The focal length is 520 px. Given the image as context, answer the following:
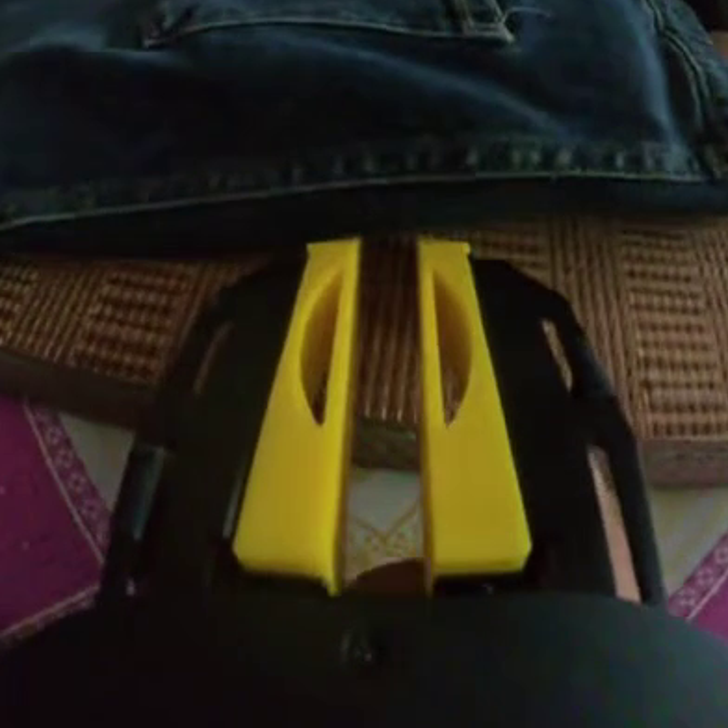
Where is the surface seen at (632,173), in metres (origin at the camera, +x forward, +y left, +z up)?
(0.164, -0.097, 0.064)

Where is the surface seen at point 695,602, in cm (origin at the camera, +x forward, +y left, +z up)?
(15.8, -11.2, -9.0)

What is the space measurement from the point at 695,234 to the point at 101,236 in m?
0.249

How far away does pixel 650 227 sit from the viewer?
204 millimetres

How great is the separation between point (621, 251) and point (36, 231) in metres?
0.234

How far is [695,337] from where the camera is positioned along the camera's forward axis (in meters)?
0.184

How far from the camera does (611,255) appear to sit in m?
0.198

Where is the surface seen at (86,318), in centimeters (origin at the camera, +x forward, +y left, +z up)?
(17.5, 10.0, 1.2)

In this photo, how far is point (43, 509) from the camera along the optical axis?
0.511 ft

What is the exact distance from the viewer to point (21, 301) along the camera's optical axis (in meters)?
0.177

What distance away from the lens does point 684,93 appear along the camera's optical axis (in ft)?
0.581

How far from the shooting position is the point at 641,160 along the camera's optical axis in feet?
0.542

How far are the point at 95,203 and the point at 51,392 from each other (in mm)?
69

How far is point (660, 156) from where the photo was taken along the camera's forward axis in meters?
0.167

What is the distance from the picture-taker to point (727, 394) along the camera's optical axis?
17.5 cm

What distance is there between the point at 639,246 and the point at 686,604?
0.466 feet
